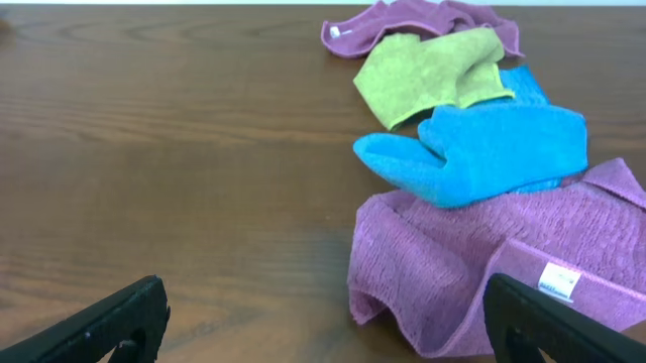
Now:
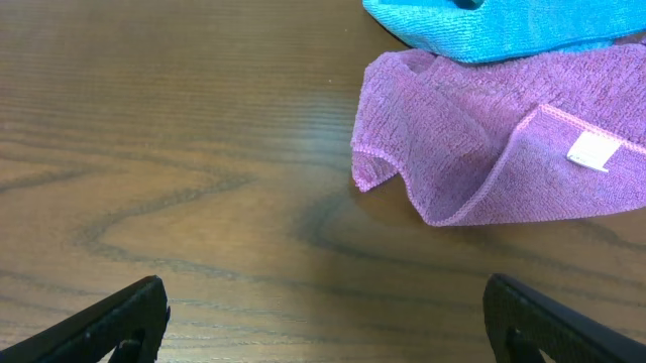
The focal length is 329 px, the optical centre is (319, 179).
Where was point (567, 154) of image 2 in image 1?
[538, 284]
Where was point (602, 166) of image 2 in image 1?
[568, 296]
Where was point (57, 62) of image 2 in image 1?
[96, 205]
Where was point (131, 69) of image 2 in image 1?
[158, 210]
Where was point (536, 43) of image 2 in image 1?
[495, 188]
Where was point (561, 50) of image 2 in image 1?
[518, 191]
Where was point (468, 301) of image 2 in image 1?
out of view
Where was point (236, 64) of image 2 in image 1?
[248, 203]
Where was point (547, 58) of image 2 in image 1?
[507, 199]
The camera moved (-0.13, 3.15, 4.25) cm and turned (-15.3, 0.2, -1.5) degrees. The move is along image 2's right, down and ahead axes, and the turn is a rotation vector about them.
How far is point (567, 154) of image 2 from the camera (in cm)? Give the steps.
Match in image 1: (538, 284)
Lens distortion: small
Without the rotation = (538, 284) rotated by (15.3, -0.2, 1.5) degrees = (524, 198)
Parallax in y = 198 - 154 = 44 px
Pixels from centre = 198 - 179 = 19 px
Depth = (focal length · move down - pixels from centre · move ahead) / parallax = (329 · 3.15 - 19 · 4.25) / 44 = (1036.35 - 80.75) / 44 = 955.6 / 44 = 21.7 cm
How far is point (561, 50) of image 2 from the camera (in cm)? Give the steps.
Match in image 1: (518, 191)
Lens distortion: small
Without the rotation = (518, 191) rotated by (15.3, -0.2, 1.5) degrees = (522, 107)
Parallax in y = 107 - 50 = 57 px
Pixels from centre = 107 - 179 = -72 px
Depth = (focal length · move down - pixels from centre · move ahead) / parallax = (329 · 3.15 - (-72) · 4.25) / 57 = (1036.35 - (-306)) / 57 = 1342.35 / 57 = 23.5 cm
